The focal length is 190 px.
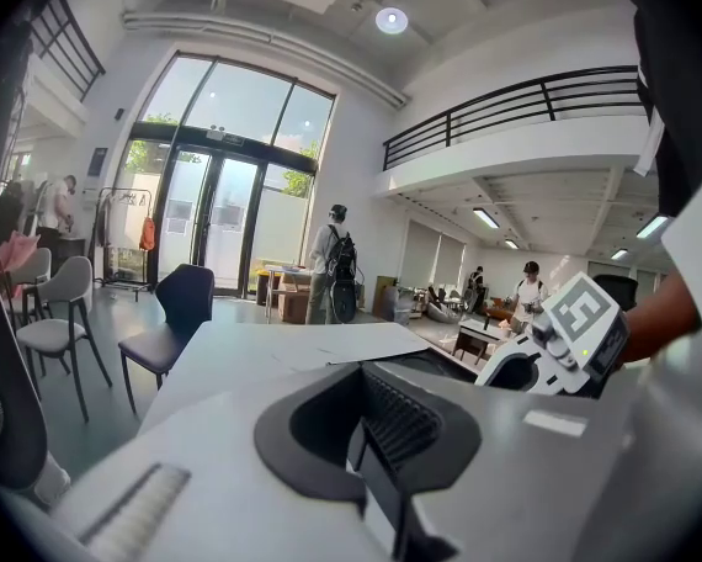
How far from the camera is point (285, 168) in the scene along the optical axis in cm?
301.0

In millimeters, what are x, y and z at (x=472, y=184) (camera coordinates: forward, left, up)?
(2533, -2030, 1616)

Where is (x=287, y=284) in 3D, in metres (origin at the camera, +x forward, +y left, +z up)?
(2.739, 0.956, -0.051)

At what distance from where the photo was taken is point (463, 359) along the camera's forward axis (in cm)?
218.8

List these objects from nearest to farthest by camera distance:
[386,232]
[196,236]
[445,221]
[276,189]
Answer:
[196,236], [276,189], [386,232], [445,221]

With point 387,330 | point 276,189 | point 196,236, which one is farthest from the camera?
point 276,189

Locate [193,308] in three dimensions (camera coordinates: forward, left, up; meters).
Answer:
(0.918, 0.924, -0.172)

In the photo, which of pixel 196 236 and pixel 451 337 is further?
pixel 451 337

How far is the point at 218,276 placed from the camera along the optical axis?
9.438 ft

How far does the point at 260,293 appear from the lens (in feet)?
9.834

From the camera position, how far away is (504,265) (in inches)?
180.44

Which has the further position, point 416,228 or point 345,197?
point 416,228

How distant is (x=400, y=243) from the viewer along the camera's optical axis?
4349 mm

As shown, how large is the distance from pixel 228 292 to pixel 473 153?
431.4cm

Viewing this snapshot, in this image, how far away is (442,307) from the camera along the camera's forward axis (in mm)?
5128

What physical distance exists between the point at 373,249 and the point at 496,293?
4148mm

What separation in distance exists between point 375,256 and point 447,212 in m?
2.316

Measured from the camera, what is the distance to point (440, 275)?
5353 millimetres

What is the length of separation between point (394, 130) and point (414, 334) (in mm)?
4659

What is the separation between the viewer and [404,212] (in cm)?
422.4

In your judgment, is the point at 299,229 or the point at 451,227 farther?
the point at 451,227

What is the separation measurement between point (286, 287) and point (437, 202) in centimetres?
373.5

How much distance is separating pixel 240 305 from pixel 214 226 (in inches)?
54.93
